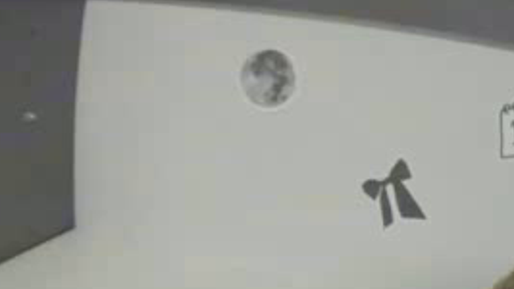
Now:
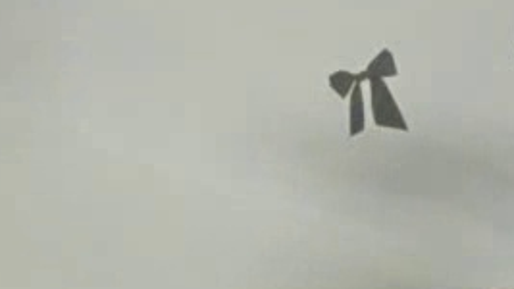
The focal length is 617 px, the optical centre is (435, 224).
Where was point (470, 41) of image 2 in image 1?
[462, 144]
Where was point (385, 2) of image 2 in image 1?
[394, 122]
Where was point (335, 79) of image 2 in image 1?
[366, 186]
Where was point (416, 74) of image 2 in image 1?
[425, 174]
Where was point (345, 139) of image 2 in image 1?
[380, 231]
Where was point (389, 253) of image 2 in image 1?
out of view
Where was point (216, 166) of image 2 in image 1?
[285, 259]
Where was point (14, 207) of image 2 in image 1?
out of view
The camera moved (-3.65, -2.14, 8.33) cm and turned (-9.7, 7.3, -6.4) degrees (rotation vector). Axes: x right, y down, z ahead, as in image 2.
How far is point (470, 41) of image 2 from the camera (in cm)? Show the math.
In image 1: (462, 144)
Lens distortion: too large to triangulate
Depth ~ 27.5 cm
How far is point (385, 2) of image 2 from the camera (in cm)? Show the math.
In image 1: (394, 122)
Lens distortion: too large to triangulate
Depth ~ 26.9 cm
